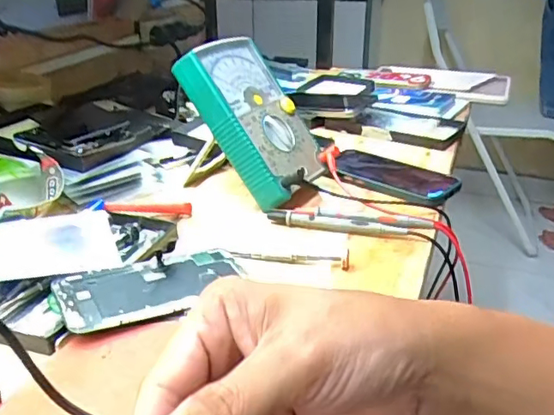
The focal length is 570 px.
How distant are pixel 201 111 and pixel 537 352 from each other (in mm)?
399

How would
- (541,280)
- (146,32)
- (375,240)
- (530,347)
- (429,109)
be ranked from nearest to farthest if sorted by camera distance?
(530,347) → (375,240) → (429,109) → (146,32) → (541,280)

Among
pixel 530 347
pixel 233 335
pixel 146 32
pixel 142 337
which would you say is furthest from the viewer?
pixel 146 32

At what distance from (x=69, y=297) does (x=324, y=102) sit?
0.52 m

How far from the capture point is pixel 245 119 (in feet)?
1.79

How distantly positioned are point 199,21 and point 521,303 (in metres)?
1.25

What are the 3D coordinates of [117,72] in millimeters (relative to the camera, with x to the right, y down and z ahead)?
(-263, -223, 934)

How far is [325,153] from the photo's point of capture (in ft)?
1.93

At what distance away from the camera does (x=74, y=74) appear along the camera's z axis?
92.8cm

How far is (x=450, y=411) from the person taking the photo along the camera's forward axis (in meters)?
0.23

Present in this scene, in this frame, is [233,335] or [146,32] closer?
[233,335]

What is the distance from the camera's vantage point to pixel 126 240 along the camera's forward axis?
0.49m

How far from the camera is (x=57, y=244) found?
1.449ft

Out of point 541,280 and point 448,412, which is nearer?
point 448,412

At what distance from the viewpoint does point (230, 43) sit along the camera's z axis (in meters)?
0.56

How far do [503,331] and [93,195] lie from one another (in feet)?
1.39

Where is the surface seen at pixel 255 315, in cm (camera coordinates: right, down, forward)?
(-0.8, 4.2, 21.7)

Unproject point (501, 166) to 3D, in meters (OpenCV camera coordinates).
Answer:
(0.891, -0.162, 2.245)

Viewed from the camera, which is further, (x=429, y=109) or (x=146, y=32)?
(x=146, y=32)

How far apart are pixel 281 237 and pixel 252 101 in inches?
5.61

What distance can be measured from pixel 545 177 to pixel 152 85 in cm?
187.2

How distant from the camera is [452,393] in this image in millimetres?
228

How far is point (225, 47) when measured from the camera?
0.56m
